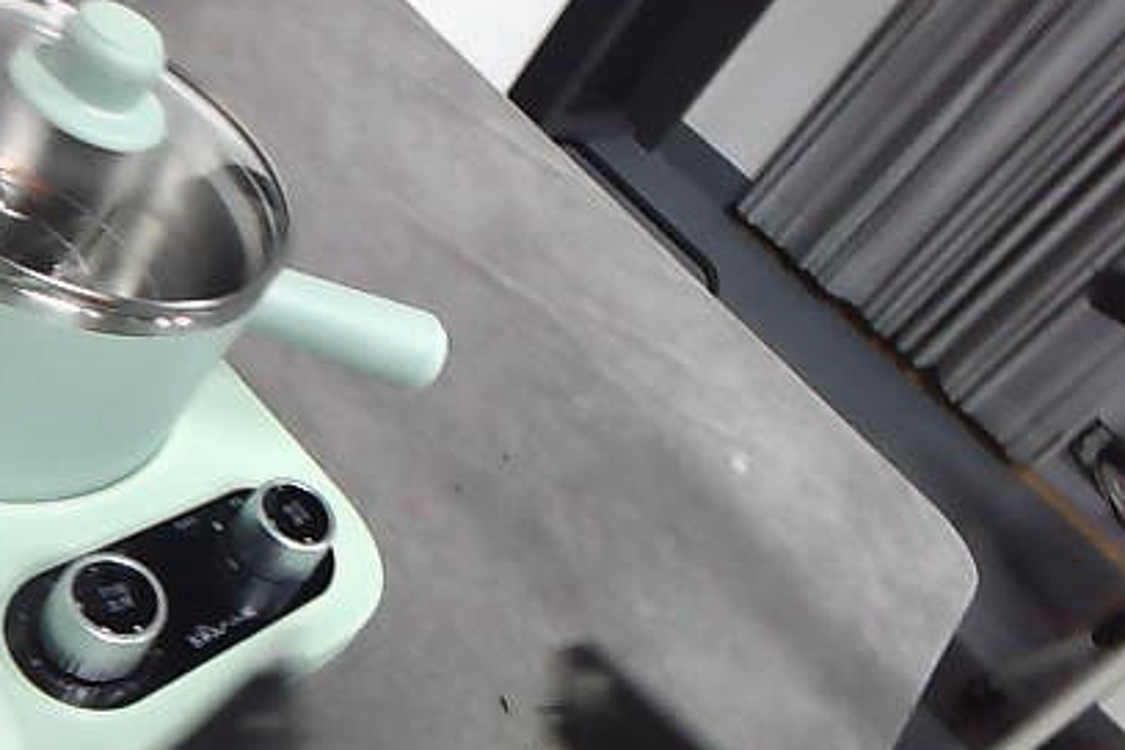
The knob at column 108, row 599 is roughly 32 millimeters across.
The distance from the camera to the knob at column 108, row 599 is 366 millimeters.
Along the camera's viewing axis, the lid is 380 millimeters out.
